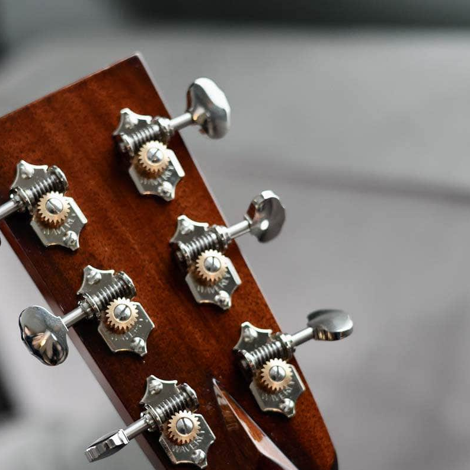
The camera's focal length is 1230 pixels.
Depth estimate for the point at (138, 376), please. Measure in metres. 0.398 metres or so.
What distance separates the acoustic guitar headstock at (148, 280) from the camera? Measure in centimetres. I'd estimate 40.5 centimetres.
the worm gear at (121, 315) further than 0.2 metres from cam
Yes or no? Yes
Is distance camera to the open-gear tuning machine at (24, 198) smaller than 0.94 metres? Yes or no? Yes
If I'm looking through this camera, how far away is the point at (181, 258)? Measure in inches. I'd estimate 15.9 inches.
